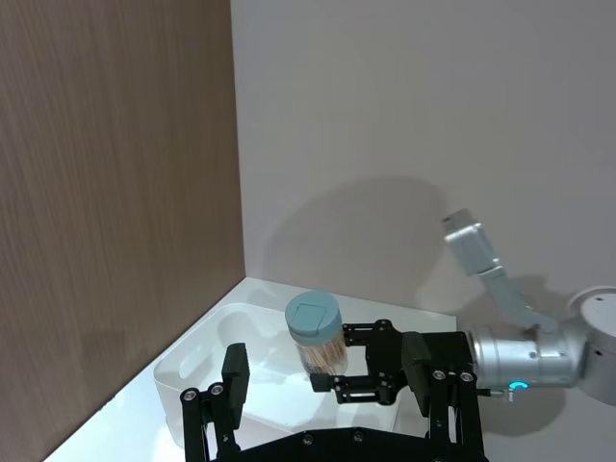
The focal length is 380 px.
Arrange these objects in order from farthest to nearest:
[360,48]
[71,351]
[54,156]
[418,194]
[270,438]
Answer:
[418,194] → [360,48] → [71,351] → [54,156] → [270,438]

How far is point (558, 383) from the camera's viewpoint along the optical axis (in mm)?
323

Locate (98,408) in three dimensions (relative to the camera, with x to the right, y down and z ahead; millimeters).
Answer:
(-314, 273, 560)

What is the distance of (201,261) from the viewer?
760 mm

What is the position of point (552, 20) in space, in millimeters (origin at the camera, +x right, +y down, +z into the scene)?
(374, -315, 577)

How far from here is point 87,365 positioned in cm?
52.9

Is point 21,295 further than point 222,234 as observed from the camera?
No

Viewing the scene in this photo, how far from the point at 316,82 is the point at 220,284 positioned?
46.9 centimetres

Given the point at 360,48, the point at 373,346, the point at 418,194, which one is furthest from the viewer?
the point at 418,194

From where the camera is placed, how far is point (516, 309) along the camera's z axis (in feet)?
1.025

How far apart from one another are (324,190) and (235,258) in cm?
26.9

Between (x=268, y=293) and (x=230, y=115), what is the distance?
39.6 centimetres

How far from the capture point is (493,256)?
288 mm

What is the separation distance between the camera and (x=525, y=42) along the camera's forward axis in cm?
59.7

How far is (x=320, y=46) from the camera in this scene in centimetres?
69.6

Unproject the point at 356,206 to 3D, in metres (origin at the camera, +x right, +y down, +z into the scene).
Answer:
(0.097, -0.039, 0.782)

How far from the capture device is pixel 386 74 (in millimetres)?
678

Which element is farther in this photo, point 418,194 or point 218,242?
point 218,242

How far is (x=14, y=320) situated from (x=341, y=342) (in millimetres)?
372

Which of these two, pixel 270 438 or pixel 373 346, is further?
pixel 270 438

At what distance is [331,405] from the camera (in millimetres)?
569

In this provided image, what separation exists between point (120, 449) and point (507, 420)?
0.698 meters

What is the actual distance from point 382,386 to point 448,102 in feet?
1.702
